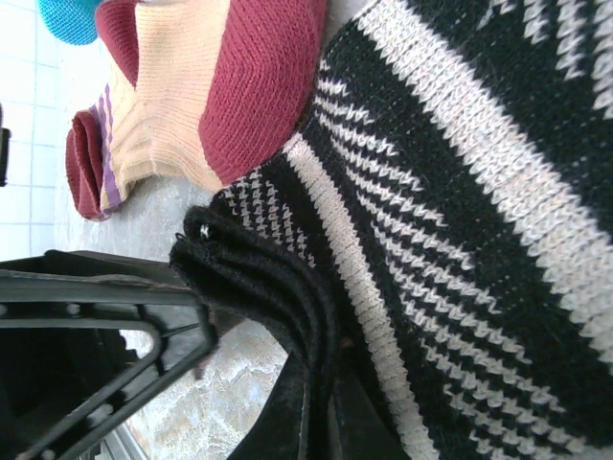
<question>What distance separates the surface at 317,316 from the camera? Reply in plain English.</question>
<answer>3.5 inches, roughly.</answer>
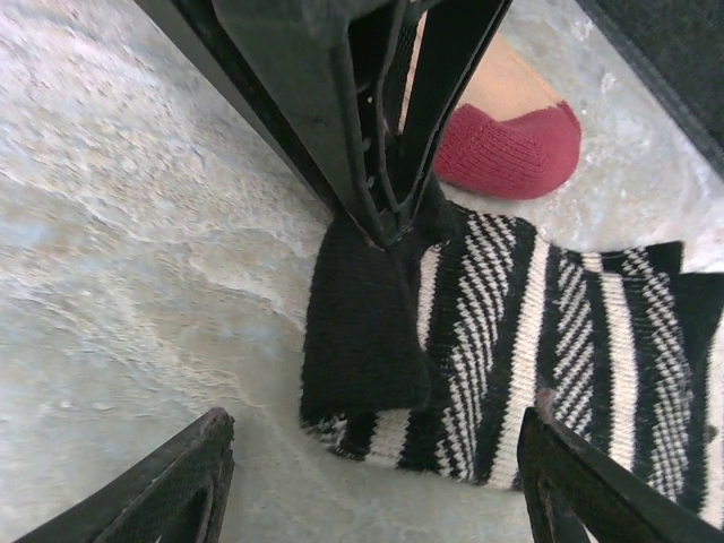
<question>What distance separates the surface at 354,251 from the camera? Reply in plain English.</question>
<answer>4.8 inches, roughly.</answer>
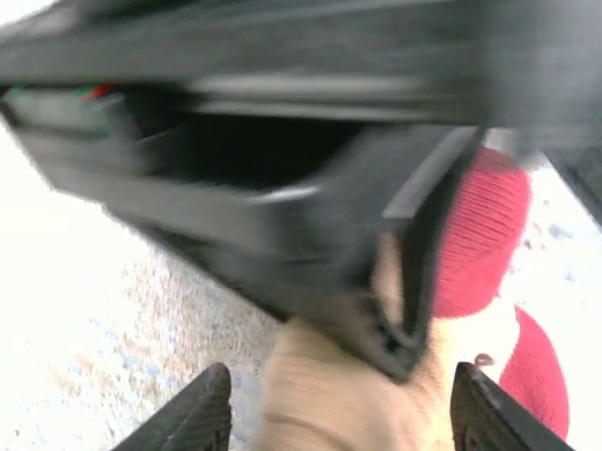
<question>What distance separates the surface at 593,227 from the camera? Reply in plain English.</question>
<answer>10.0 inches, roughly.</answer>
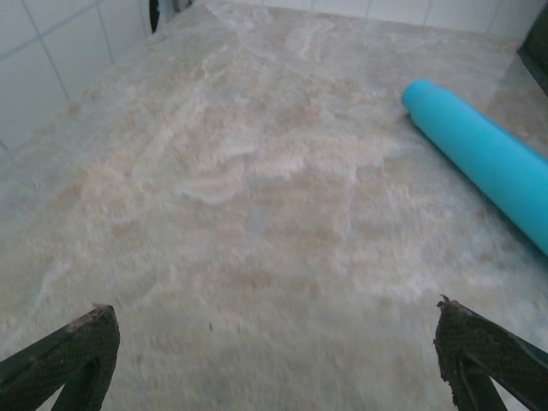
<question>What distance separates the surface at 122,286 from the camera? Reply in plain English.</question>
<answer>6.4 inches, roughly.</answer>
